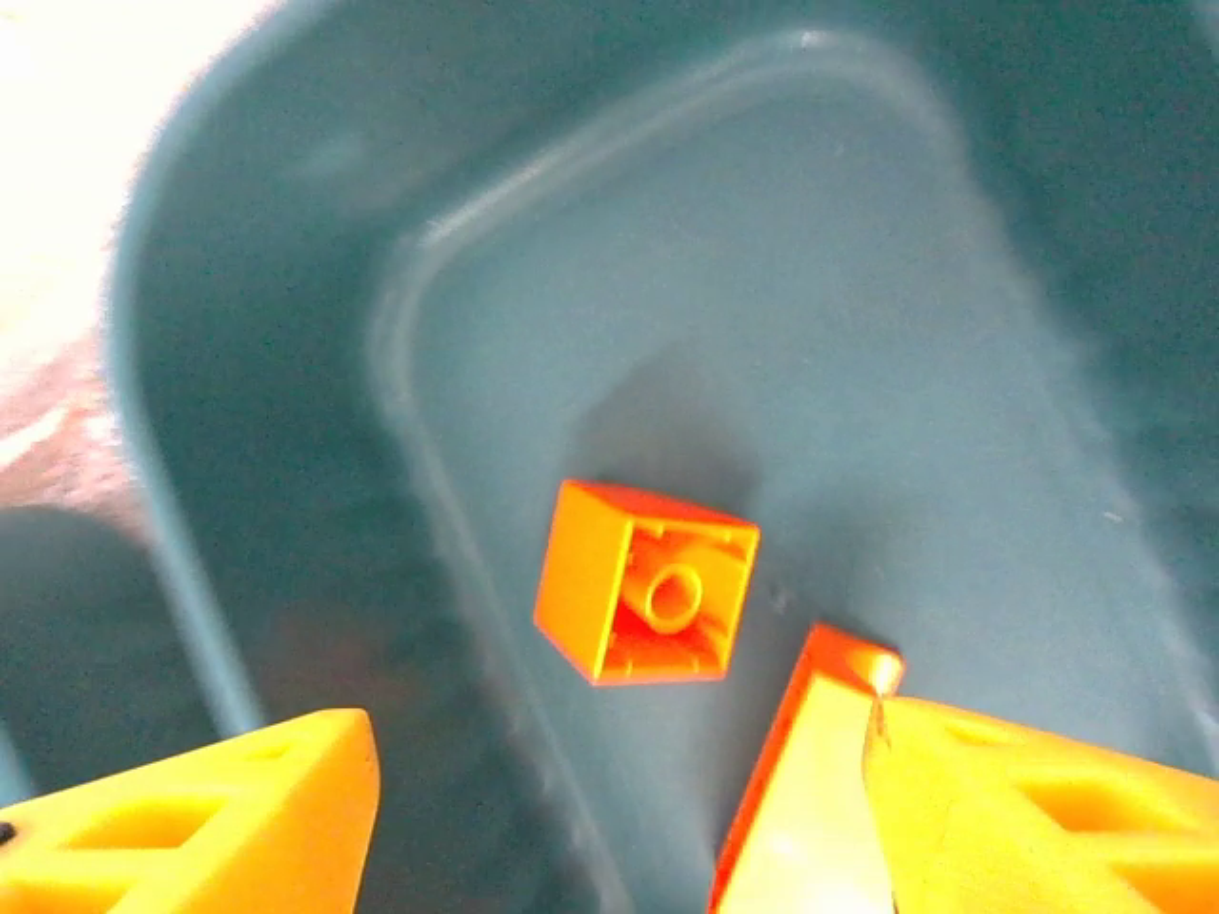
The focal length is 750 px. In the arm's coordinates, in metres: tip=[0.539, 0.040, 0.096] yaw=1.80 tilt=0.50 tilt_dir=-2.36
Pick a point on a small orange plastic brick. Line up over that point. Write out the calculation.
Small orange plastic brick: at (800, 781)
Going straight down, the gripper lands at: (694, 632)
Gap right in the image: about 0.020 m
Gap up in the image: about -0.022 m
Image right, in the arm's axes = (cos(yaw), sin(yaw)) = (cos(1.80), sin(1.80)) = (-0.227, 0.974)
Image up, in the arm's axes = (-sin(yaw), cos(yaw)) = (-0.974, -0.227)
Move = gap right * image right + gap up * image up = 0.020 * (-0.227, 0.974) + (-0.022) * (-0.974, -0.227) = (0.017, 0.024) m
Target = tip + move = (0.539, 0.040) + (0.017, 0.024) = (0.556, 0.064) m
Length of the move = sqrt(0.017^2 + 0.024^2) = 0.029 m
Lined up before the move (within 0.02 m)? 0.029 >= 0.02, so no
